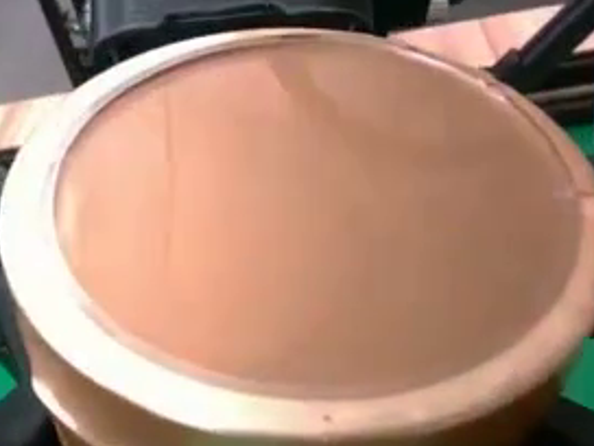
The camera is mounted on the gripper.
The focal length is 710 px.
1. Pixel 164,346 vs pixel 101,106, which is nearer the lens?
Pixel 164,346.
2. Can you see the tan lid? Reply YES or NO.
YES.
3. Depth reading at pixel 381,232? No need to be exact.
Around 7 centimetres.
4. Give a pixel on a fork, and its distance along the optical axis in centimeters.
No fork in view, so I can't say.
